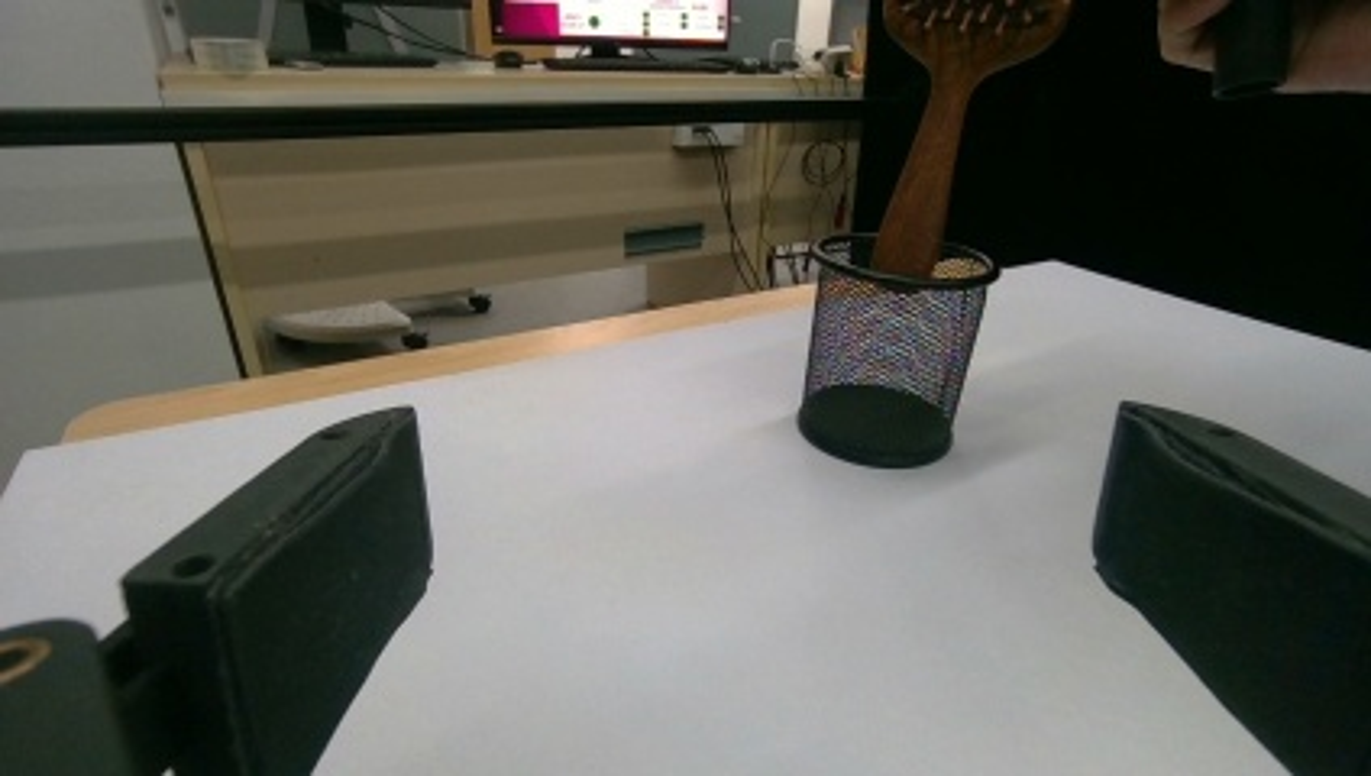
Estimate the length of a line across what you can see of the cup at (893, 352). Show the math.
True size ≈ 7.7 cm
Edge pixels: (809, 343), (969, 361)
Size in the image = √((969 − 809)² + (361 − 343)²) = 161 px
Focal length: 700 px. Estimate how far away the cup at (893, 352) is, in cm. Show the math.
Depth = focal length × true size ÷ size in the image = 700 × 7.7 ÷ 161 = 33.5 cm
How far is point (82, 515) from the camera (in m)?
0.29
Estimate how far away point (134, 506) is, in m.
0.30
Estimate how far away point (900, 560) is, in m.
0.28
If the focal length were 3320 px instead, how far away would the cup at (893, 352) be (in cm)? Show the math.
Depth = focal length × true size ÷ size in the image = 3320 × 7.7 ÷ 161 = 158.8 cm
